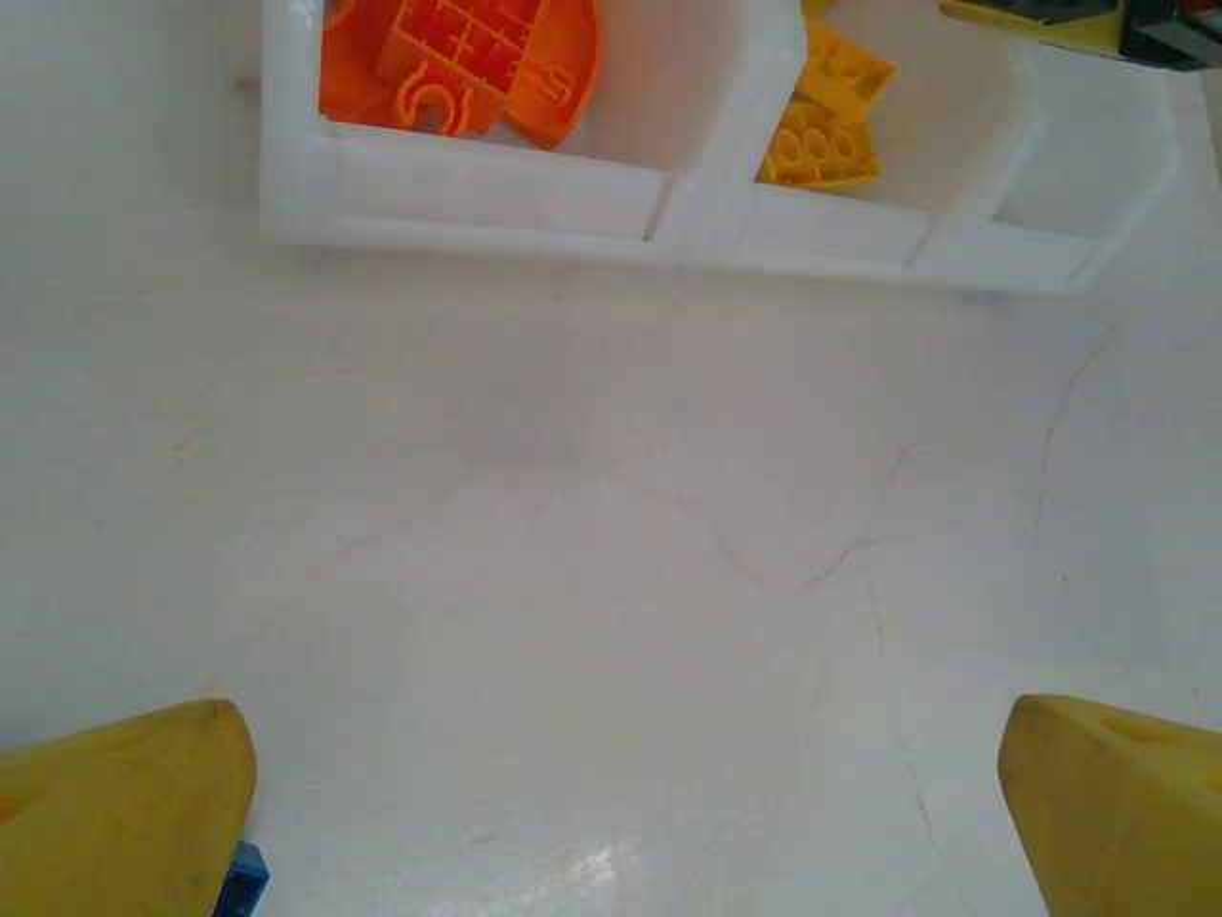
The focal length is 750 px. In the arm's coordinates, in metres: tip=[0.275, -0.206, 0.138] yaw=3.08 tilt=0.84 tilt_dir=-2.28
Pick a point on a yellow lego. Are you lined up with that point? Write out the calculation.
Yellow lego: at (842, 77)
Spot straight below the gripper: (368, 669)
Gap right in the picture ≈ 0.153 m
Gap up in the picture ≈ 0.208 m
Picture right, in the arm's axes = (cos(yaw), sin(yaw)) = (cos(3.08), sin(3.08)) = (-0.998, 0.062)
Picture up, in the arm's axes = (-sin(yaw), cos(yaw)) = (-0.062, -0.998)
Move = gap right × picture right + gap up × picture up = 0.153 × (-0.998, 0.062) + 0.208 × (-0.062, -0.998) = (-0.166, -0.198) m
Goal = tip + move = (0.275, -0.206) + (-0.166, -0.198) = (0.109, -0.404) m
Length of the move = √((-0.166)² + (-0.198)²) = 0.258 m
Lined up (within 0.02 m)? 0.258 ≥ 0.02, so no
